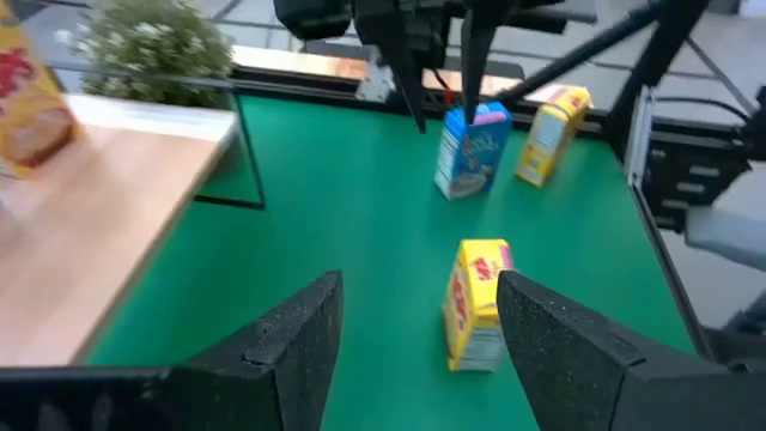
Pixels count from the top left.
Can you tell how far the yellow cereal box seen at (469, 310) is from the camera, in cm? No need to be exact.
It's 32 centimetres away.
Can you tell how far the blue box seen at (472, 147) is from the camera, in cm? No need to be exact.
It's 48 centimetres away.
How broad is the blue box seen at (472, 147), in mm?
Maybe 83 millimetres.
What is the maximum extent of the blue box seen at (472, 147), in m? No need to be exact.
close to 0.13 metres
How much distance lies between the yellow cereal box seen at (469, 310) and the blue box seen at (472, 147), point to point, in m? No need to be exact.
Around 0.23 metres, point to point.
